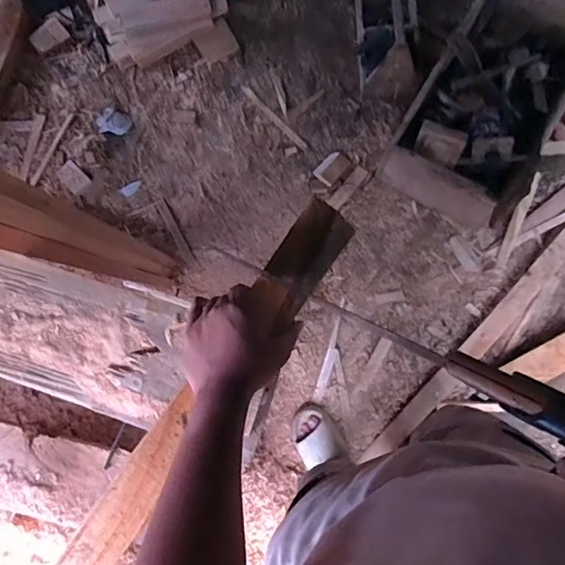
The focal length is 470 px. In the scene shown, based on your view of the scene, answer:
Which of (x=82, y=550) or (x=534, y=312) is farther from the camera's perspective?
(x=534, y=312)

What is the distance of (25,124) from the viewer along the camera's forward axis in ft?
4.513

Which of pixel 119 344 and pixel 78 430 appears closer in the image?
pixel 119 344

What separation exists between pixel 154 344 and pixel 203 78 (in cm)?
111.5

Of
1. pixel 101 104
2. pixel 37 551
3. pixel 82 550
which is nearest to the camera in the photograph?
pixel 82 550

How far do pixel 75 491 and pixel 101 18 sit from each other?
1.356 metres

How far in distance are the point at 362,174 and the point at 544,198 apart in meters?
0.522

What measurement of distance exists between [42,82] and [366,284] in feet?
3.700

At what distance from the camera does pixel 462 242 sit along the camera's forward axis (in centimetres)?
132.9

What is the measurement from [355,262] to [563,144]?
59.8 cm

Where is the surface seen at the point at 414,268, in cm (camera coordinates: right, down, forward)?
(37.3, -3.9, 133.5)

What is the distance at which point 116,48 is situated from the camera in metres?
1.409

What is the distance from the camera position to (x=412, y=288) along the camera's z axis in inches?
52.23

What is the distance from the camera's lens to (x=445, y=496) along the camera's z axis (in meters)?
0.387

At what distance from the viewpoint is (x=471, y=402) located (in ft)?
4.166

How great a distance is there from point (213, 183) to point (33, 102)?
0.581 metres

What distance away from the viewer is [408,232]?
1.355m

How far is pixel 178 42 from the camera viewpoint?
144.1cm

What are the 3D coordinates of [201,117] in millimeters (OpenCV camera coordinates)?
(-244, -500, 1427)

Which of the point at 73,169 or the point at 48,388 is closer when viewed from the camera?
the point at 48,388

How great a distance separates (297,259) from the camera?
571 mm

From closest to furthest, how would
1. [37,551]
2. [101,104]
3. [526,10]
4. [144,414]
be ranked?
[144,414] < [37,551] < [526,10] < [101,104]

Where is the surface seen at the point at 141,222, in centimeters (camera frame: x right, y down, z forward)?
(-40.8, -17.4, 136.6)
